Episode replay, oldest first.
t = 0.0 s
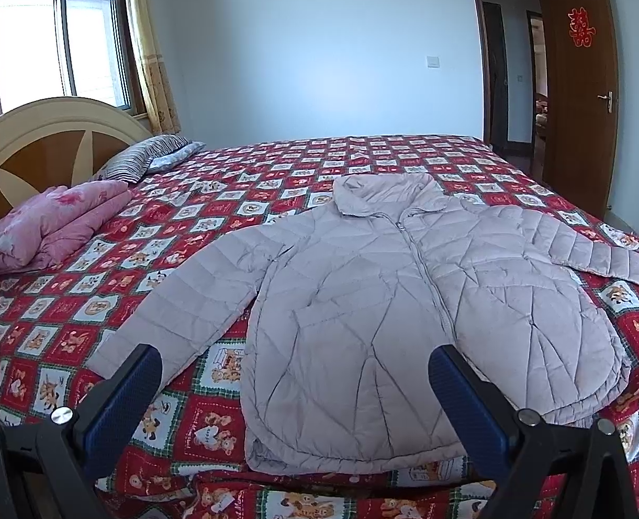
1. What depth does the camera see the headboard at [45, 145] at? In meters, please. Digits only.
0.994
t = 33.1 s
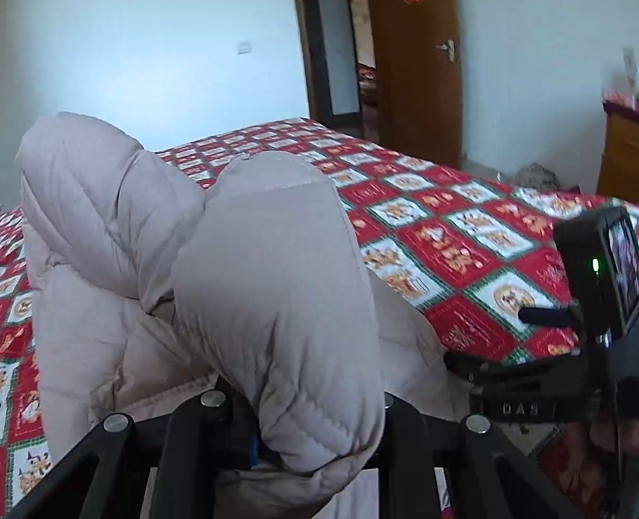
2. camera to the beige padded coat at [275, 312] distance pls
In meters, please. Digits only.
0.074
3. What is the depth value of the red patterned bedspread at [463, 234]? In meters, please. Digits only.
0.440
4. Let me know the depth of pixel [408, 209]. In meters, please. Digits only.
0.516
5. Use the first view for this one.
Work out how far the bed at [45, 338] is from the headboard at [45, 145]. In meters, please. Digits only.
1.171
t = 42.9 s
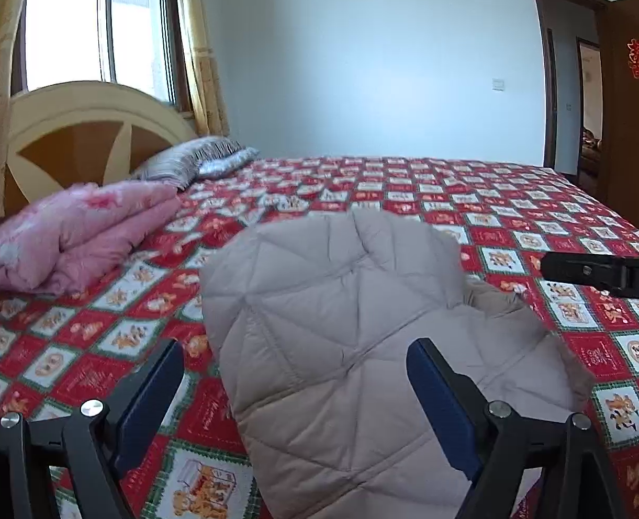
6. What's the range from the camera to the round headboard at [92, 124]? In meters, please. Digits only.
0.974
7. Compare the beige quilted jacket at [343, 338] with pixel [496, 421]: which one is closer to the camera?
pixel [496, 421]
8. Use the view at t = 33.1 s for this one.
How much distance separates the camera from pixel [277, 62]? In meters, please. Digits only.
2.007
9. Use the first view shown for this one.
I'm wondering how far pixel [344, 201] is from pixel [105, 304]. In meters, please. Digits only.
0.523
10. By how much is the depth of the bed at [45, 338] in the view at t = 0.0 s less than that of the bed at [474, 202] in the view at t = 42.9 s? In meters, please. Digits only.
0.412
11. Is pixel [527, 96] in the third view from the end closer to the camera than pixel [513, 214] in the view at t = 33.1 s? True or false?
false
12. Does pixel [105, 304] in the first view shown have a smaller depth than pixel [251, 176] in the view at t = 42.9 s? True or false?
true
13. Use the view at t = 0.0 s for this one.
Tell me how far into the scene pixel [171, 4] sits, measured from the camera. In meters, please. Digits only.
1.873
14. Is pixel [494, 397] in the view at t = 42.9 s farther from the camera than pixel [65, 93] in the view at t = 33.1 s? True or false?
false
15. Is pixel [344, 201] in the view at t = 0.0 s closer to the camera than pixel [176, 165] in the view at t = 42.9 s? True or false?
true
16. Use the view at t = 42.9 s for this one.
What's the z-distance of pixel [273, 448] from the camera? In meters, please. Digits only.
0.176
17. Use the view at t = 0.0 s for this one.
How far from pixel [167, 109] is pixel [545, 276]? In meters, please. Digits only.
2.263
